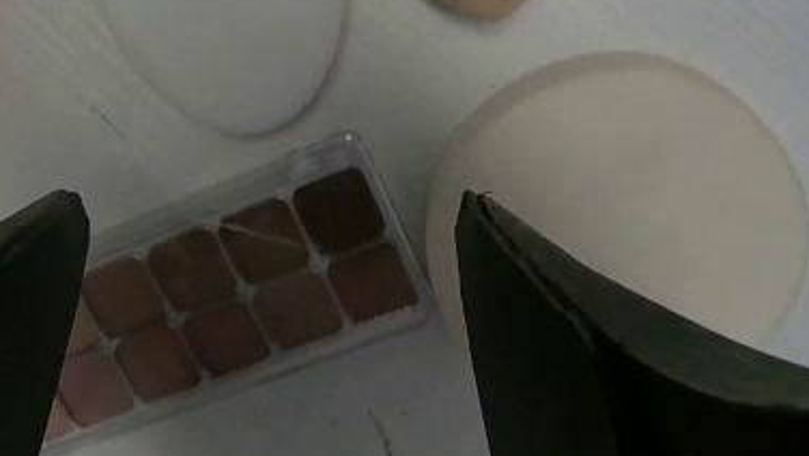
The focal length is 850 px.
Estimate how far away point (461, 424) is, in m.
0.23
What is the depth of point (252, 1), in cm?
18.7
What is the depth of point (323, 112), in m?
0.21
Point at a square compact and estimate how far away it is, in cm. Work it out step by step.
Position in the image: (285, 267)
Edges: (177, 202), (244, 385)
Apparent span = sqrt((244 - 177)^2 + (385 - 202)^2) = 195 px
Real span ≈ 5.4 cm
Depth = focal length * real span / apparent span = 850 * 5.4 / 195 = 23.5 cm
